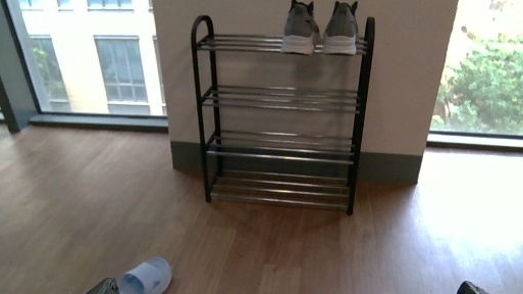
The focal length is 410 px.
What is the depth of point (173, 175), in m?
1.392
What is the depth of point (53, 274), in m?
0.989
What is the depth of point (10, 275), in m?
0.985
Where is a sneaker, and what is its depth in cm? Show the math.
Position in the image: (302, 32)
Edge pixels: (286, 26), (318, 30)
Size in the image = √((318 − 286)² + (30 − 26)²) = 32 px
True size ≈ 8.3 cm
Distance from the camera = focal length × true size / size in the image = 410 × 8.3 / 32 = 106.3 cm
